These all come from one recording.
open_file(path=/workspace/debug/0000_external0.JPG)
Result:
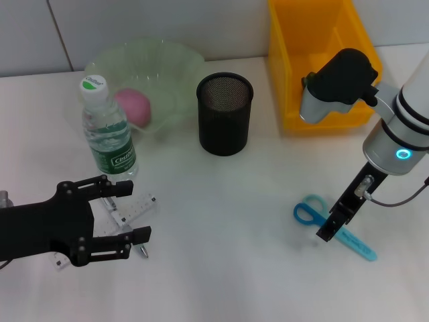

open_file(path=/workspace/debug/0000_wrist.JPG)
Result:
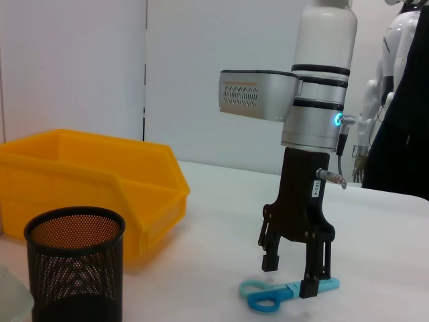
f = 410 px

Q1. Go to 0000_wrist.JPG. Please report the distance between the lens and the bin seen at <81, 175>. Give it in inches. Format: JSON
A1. {"result_in": 18.0}

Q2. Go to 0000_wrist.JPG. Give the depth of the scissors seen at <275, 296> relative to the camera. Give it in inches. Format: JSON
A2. {"result_in": 17.3}

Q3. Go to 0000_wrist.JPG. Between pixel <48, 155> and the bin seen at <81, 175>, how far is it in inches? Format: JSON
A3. {"result_in": 6.4}

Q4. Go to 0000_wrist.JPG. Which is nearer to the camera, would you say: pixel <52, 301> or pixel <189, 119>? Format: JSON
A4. {"result": "pixel <52, 301>"}

